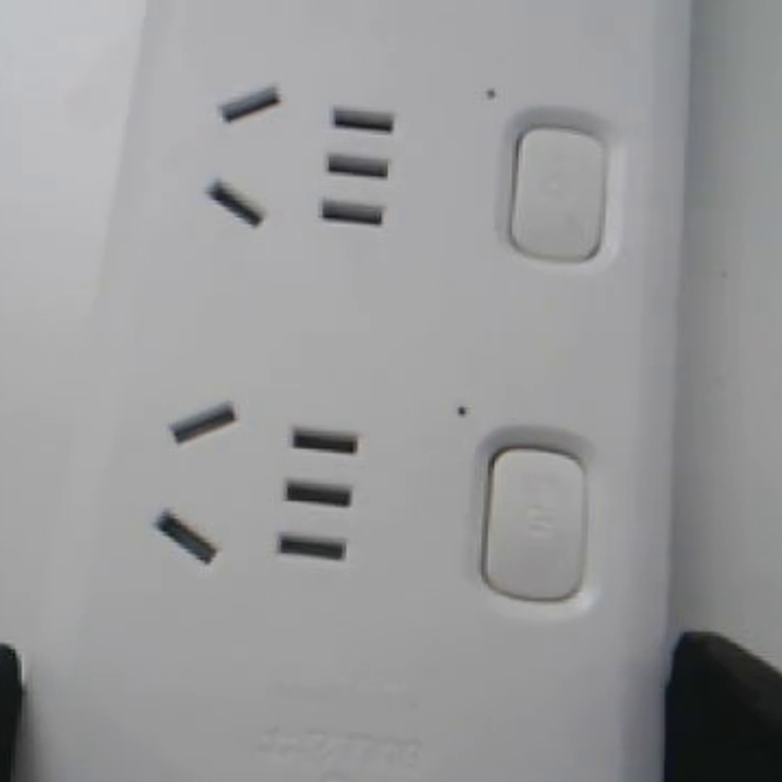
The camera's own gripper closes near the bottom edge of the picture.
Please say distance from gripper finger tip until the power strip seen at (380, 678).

1.1 cm

